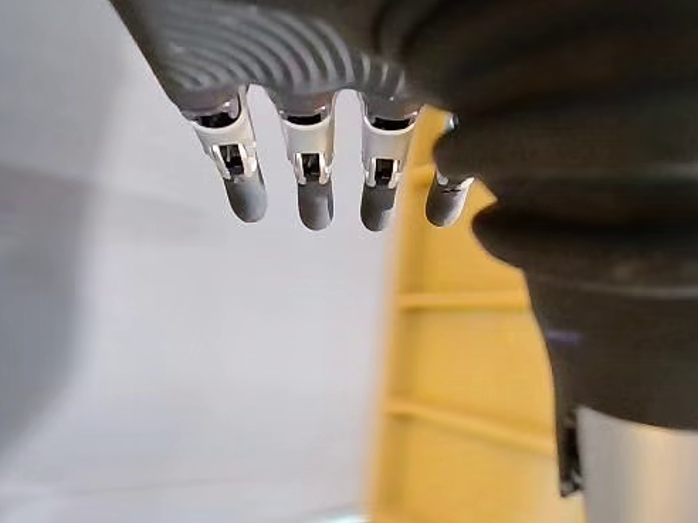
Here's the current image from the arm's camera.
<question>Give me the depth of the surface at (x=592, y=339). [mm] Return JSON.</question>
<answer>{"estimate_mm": 51}</answer>
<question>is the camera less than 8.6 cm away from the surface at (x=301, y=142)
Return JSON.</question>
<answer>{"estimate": false}</answer>
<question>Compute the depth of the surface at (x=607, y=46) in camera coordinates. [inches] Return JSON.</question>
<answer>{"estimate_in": 1.6}</answer>
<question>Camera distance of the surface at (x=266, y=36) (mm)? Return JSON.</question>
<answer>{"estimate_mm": 84}</answer>
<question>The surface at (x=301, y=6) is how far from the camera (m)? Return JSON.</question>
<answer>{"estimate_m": 0.068}</answer>
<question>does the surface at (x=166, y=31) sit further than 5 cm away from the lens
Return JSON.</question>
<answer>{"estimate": true}</answer>
